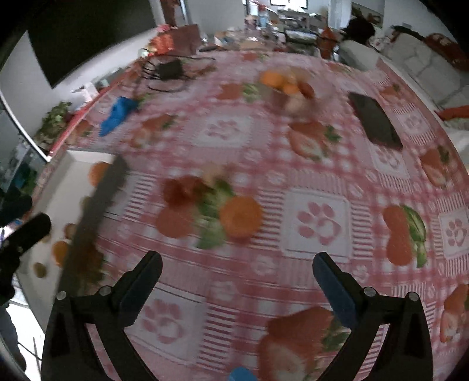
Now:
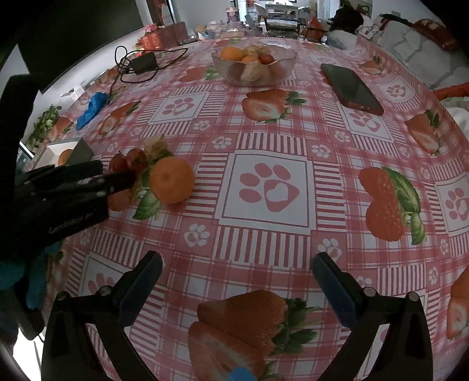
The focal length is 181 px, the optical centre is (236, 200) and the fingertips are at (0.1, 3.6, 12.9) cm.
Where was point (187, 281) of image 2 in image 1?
[257, 303]
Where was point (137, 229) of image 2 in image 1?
[202, 258]
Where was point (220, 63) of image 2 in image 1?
[263, 89]
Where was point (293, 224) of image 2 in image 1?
[337, 255]
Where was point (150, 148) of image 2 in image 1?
[209, 178]
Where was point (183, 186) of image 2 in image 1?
[257, 225]
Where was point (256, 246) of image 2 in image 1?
[312, 273]
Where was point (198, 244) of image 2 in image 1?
[266, 273]
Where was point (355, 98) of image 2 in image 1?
[380, 134]
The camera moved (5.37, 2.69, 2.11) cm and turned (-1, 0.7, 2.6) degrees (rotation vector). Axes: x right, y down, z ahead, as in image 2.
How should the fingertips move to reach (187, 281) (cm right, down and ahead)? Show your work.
Same point in image 1: (257, 303)
Lens distortion: too large to triangulate
Estimated depth: about 11.3 cm
Right of the camera: about -3.4 cm
Down from the camera: about 5.6 cm
From the fingertips = (right, down, depth) - fingertips = (-3.4, 5.6, 11.3) - (0.1, 3.6, 12.9) = (-3.5, 2.0, -1.6) cm
Would the fingertips close on that exact spot? maybe
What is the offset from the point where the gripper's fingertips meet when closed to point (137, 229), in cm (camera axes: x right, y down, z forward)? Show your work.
Same point in image 1: (202, 258)
Lens distortion: too large to triangulate
Estimated depth: about 13.6 cm
Right of the camera: about -8.3 cm
Down from the camera: about 2.5 cm
From the fingertips = (right, down, depth) - fingertips = (-8.3, 2.5, 13.6) - (0.1, 3.6, 12.9) = (-8.4, -1.1, 0.7) cm
Would the fingertips close on that exact spot? no
